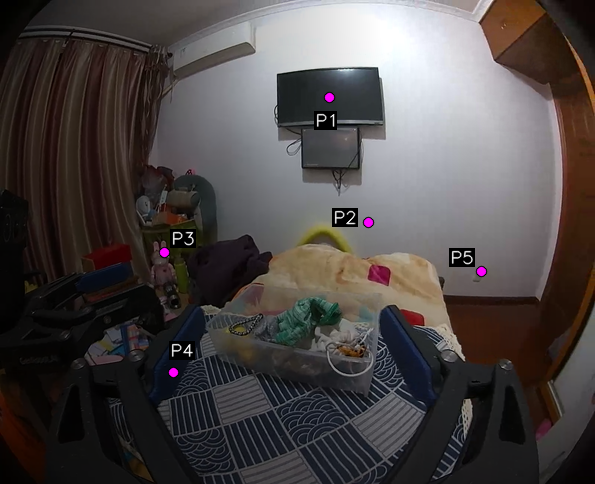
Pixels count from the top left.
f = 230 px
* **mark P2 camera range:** 1.55 meters
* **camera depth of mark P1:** 1.29 meters
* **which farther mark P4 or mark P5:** Mark P5
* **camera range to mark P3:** 1.07 meters
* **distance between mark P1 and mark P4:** 1.64 meters
